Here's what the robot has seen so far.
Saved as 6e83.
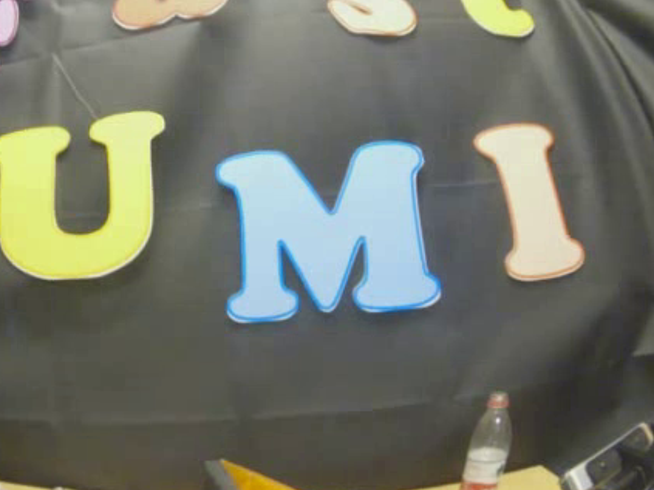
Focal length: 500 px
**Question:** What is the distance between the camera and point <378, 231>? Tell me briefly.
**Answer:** It's 900 mm away.

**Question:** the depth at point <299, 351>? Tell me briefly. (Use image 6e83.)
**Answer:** I'd say 840 mm.

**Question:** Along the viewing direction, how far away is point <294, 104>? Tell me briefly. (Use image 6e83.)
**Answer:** 923 mm from the camera.

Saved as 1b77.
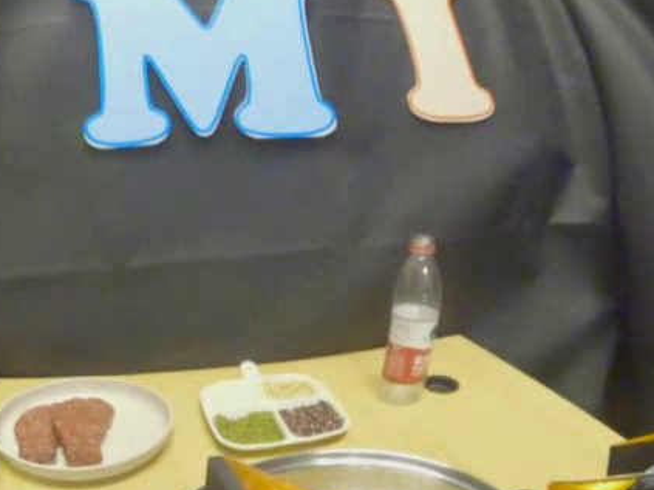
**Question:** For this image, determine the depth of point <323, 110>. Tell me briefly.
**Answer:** Somewhere near 760 mm.

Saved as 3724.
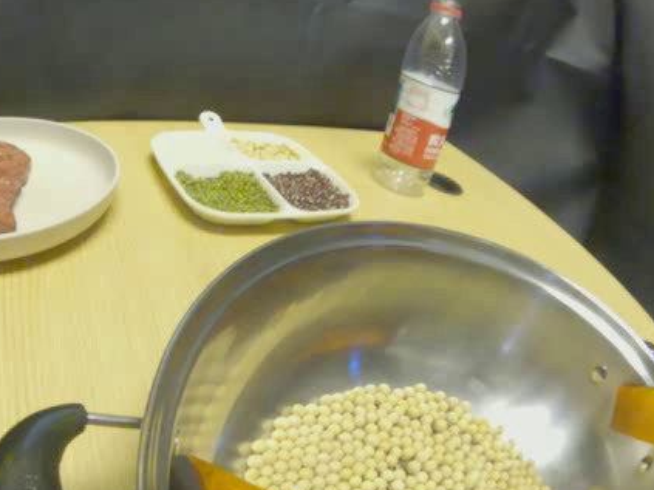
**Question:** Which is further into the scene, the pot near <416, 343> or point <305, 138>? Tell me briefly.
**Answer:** Point <305, 138> is deeper.

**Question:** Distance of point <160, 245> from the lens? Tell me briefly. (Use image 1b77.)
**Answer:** It's roughly 673 mm from the lens.

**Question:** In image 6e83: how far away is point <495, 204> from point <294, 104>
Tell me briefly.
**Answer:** 448 mm or so.

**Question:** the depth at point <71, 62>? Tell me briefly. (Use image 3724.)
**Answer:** About 448 mm.

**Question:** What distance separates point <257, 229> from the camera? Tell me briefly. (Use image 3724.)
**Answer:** Roughly 393 mm.

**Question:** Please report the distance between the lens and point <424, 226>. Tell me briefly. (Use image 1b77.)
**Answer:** About 860 mm from the camera.

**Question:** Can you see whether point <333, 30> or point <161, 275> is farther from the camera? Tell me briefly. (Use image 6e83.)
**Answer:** Probably point <333, 30>.

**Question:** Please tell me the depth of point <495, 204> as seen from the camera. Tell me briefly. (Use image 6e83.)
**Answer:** The depth is 951 mm.

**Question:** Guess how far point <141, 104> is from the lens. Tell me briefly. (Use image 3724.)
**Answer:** 522 mm or so.

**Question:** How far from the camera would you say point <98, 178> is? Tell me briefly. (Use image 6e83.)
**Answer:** Point <98, 178> sits about 832 mm away.

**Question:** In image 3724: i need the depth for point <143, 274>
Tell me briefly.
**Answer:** Somewhere near 306 mm.

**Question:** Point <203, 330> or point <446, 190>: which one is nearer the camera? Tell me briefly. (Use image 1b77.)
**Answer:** Point <203, 330>, it seems.

